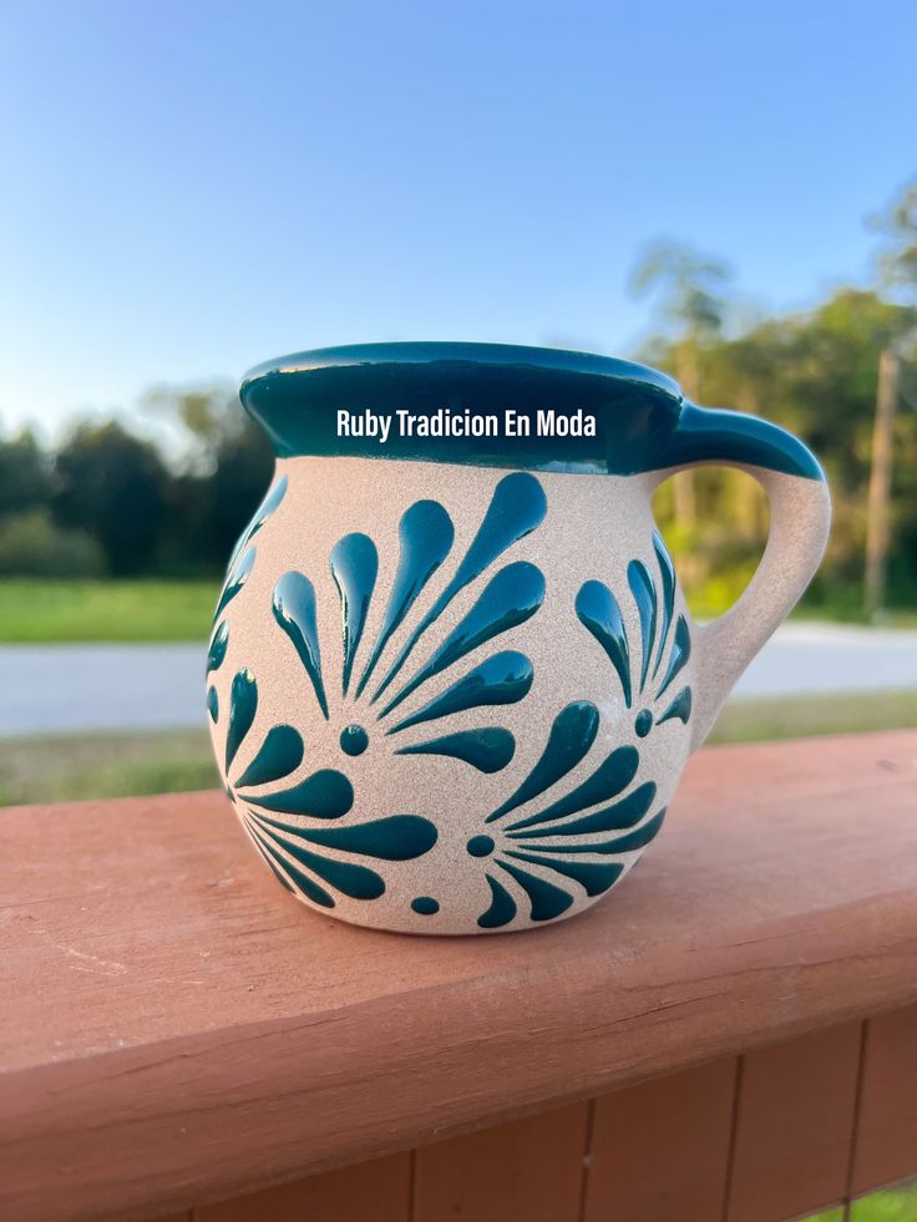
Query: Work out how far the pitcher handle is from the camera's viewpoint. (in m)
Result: 0.313 meters.
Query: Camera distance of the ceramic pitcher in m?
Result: 0.265 meters.
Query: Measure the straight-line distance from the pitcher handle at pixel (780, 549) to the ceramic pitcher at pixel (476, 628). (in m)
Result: 0.082 meters.
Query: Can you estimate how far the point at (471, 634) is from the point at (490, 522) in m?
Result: 0.022 meters.
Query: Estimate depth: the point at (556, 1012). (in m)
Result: 0.272 meters.
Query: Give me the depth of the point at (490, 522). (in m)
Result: 0.272 meters.
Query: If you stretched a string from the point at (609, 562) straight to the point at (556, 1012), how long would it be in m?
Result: 0.084 meters.
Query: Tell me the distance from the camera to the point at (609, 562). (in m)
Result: 0.278 meters.
